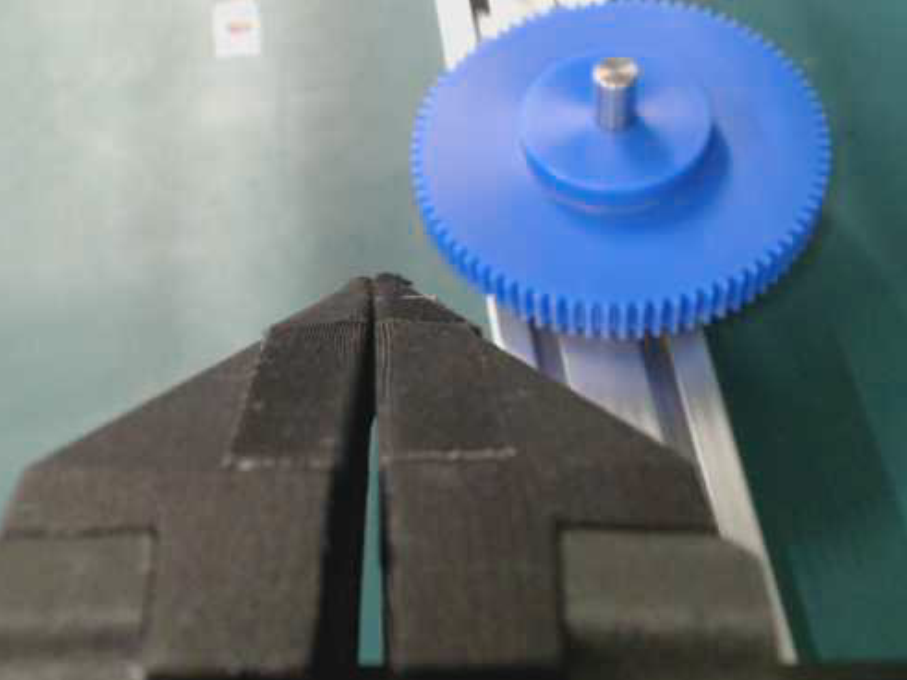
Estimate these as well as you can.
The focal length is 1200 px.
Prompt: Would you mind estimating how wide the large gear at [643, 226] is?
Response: Roughly 4.4 in.

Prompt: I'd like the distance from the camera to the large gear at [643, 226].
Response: It's 12.4 in away.

